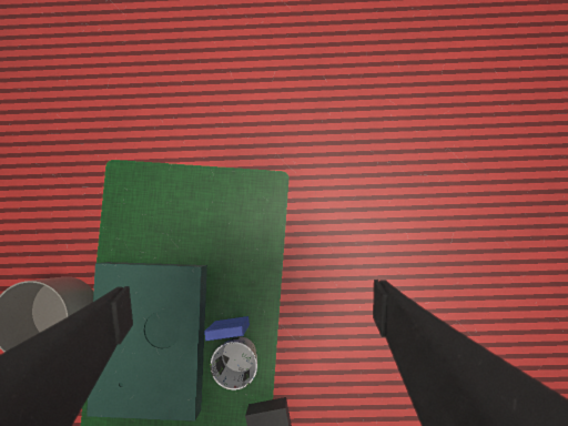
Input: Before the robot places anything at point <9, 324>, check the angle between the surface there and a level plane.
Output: 89°
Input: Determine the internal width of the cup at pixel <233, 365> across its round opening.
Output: 5 centimeters
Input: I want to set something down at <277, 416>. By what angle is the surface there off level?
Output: 1°
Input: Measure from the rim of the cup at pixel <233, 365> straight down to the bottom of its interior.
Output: 5 centimeters
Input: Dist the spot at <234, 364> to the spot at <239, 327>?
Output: 8 centimeters
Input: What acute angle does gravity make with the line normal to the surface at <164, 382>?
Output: 0°
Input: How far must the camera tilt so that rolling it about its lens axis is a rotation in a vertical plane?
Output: 86°
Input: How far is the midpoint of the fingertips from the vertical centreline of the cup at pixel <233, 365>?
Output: 12 centimeters
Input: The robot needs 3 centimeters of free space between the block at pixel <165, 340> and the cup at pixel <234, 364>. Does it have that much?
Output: No
